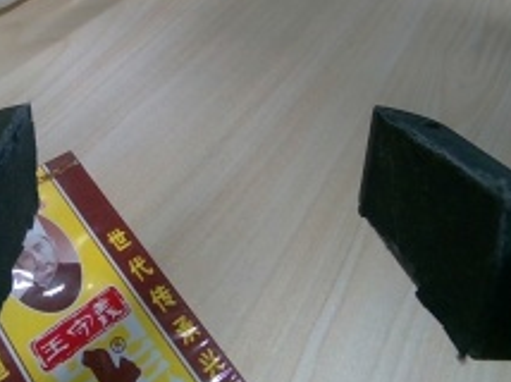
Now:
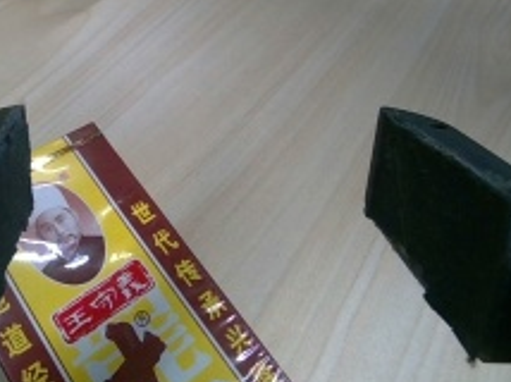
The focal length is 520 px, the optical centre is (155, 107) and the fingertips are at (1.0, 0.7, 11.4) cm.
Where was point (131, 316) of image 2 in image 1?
[107, 342]
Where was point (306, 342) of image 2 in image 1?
[279, 364]
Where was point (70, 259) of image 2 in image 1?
[48, 286]
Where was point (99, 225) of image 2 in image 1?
[76, 253]
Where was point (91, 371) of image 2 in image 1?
out of view
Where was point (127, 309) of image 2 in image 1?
[104, 335]
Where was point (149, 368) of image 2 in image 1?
out of view
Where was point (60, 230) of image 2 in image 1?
[38, 258]
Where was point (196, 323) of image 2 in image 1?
[171, 348]
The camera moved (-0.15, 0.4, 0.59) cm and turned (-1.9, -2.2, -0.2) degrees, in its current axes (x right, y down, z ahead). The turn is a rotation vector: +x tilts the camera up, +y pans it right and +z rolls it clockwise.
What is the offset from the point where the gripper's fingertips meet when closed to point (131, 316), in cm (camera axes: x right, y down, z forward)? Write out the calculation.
In image 1: (107, 342)
Lens distortion: small
Corrected for the turn = (107, 342) rotated by (1.9, 2.2, 0.2) degrees = (127, 321)
Parallax in y = 321 - 316 = 5 px, too small to triangulate
Estimated depth: about 13.7 cm
Right of the camera = (x - centre x) * depth / focal length = (131 - 155) * 13.7 / 520 = -0.6 cm
Down from the camera = (y - centre y) * depth / focal length = (316 - 107) * 13.7 / 520 = 5.5 cm
From the fingertips = (right, down, depth) - fingertips = (-0.6, 5.5, 13.7) - (1.0, 0.7, 11.4) = (-1.6, 4.8, 2.3) cm
Between the fingers? no
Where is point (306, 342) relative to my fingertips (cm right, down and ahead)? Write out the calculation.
In image 1: (279, 364)
Lens distortion: small
Corrected for the turn = (279, 364) rotated by (1.9, 2.2, 0.2) degrees = (297, 346)
Parallax in x = 297 - 306 = -9 px, too small to triangulate
Estimated depth: about 16.7 cm
Right of the camera = (x - centre x) * depth / focal length = (306 - 155) * 16.7 / 520 = 4.8 cm
Down from the camera = (y - centre y) * depth / focal length = (342 - 107) * 16.7 / 520 = 7.5 cm
From the fingertips = (right, down, depth) - fingertips = (4.8, 7.5, 16.7) - (1.0, 0.7, 11.4) = (3.8, 6.8, 5.3) cm
Between the fingers? no
